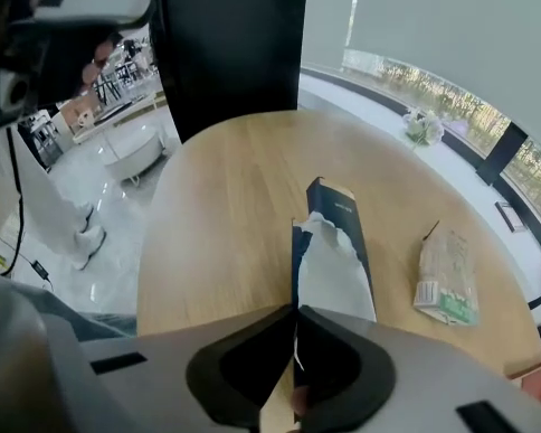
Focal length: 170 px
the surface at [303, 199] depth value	0.204 meters.
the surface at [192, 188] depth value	0.230 meters.
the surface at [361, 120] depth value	0.523 meters.
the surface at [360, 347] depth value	0.052 meters.
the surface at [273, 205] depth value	0.201 meters.
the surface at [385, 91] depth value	0.645 meters.
